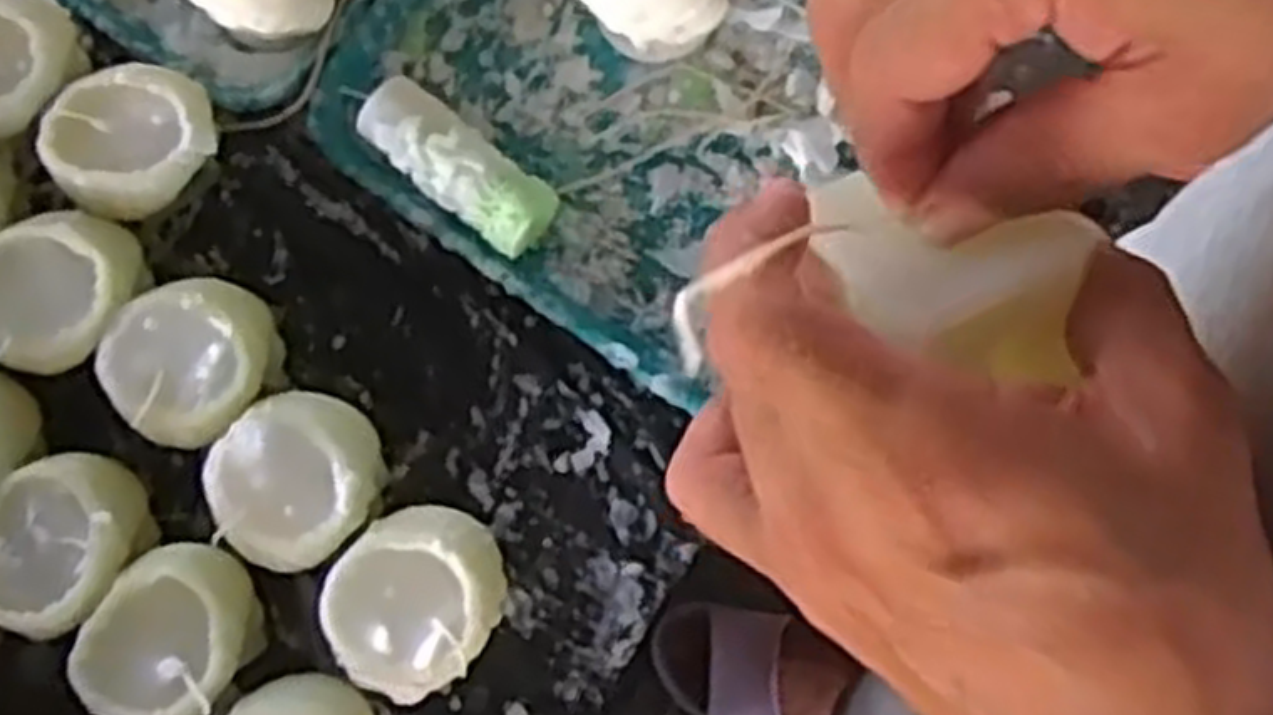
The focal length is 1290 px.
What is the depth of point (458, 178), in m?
0.631
